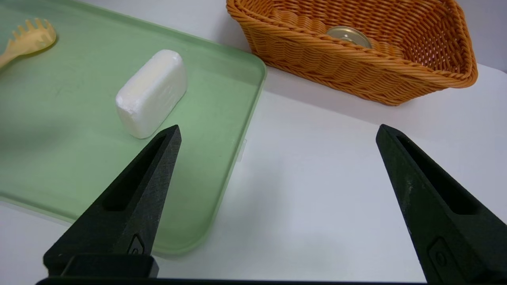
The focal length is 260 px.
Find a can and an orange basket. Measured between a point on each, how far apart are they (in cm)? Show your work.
Can: pixel (344, 33), depth ≈ 35.2 cm
Orange basket: pixel (433, 56), depth ≈ 34.5 cm
Difference across the image ≈ 12.4 cm
Depth difference = 35.2 - 34.5 = 0.7 cm
Total distance = √(difference across the image² + depth difference²) = √(12.4² + 0.7²) = 12.4 cm
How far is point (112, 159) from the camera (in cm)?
26.3
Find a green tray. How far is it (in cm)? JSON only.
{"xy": [69, 147], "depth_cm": 26.3}
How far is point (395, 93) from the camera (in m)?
0.323
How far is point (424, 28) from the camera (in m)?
0.379
